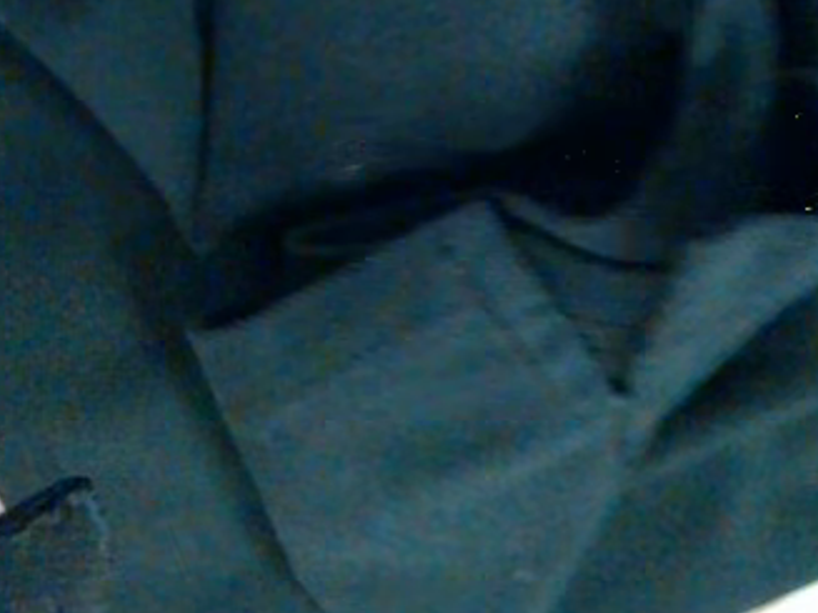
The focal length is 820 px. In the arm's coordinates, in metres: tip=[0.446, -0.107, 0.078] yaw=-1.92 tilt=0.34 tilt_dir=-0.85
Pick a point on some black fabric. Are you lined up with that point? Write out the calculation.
Black fabric: at (521, 176)
Spot straight below the gripper: (421, 341)
Gap right in the picture ≈ 0.020 m
Gap up in the picture ≈ 0.034 m
Picture right, in the arm's axes = (cos(yaw), sin(yaw)) = (cos(-1.92), sin(-1.92)) = (-0.342, -0.940)
Picture up, in the arm's axes = (-sin(yaw), cos(yaw)) = (0.940, -0.342)
Move = gap right × picture right + gap up × picture up = 0.020 × (-0.342, -0.940) + 0.034 × (0.940, -0.342) = (0.025, -0.030) m
Goal = tip + move = (0.446, -0.107) + (0.025, -0.030) = (0.471, -0.137) m
Length of the move = √(0.025² + (-0.030)²) = 0.039 m
Lined up (within 0.02 m)? 0.039 ≥ 0.02, so no
